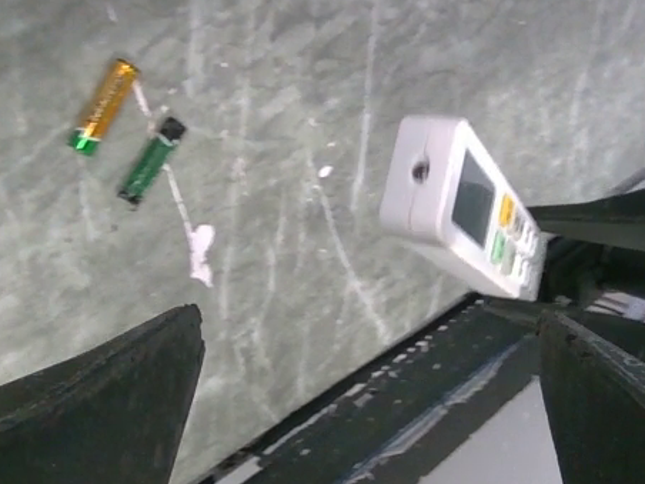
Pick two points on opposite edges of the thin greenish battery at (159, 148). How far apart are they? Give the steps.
Physical size ≈ 4.2 cm
Edges: (127, 200), (177, 120)
Size in pixels = √((177 - 127)² + (200 - 120)²) = 94 px
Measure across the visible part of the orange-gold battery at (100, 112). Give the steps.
Physical size ≈ 4.2 cm
Edges: (80, 150), (128, 62)
Size in pixels = √((128 - 80)² + (150 - 62)²) = 100 px
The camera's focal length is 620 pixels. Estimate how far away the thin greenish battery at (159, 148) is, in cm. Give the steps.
Distance = focal length × physical size / size in pixels = 620 × 4.2 / 94 = 27.7 cm
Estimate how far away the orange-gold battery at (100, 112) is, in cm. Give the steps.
Distance = focal length × physical size / size in pixels = 620 × 4.2 / 100 = 26.0 cm
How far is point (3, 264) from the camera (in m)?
0.252
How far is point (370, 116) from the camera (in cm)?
35.9
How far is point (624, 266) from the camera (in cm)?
54.8
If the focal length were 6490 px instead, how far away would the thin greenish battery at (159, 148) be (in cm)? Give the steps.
Distance = focal length × physical size / size in pixels = 6490 × 4.2 / 94 = 290.0 cm
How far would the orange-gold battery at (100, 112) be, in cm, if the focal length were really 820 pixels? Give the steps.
Distance = focal length × physical size / size in pixels = 820 × 4.2 / 100 = 34.4 cm
